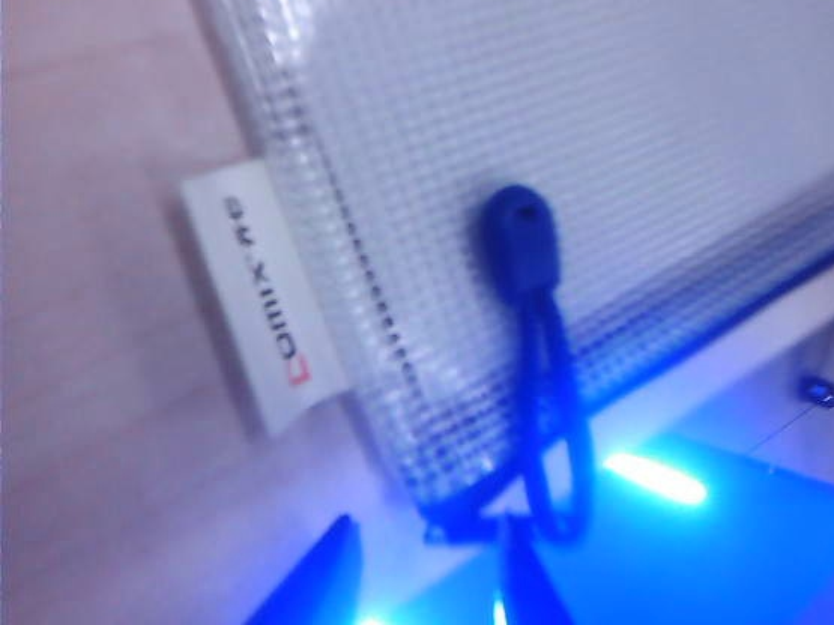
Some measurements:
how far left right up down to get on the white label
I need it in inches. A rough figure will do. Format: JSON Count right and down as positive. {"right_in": -1, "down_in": -1}
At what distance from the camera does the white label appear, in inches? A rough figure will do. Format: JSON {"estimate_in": 4}
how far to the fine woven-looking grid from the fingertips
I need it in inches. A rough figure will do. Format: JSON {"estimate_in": 4}
